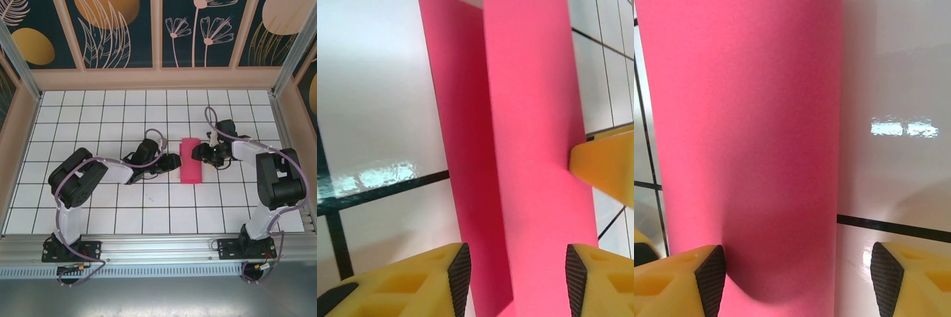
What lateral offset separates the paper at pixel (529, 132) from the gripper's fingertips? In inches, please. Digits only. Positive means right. +0.2
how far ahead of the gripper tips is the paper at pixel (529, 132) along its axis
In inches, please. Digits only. 1.8
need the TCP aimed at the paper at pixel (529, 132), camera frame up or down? up
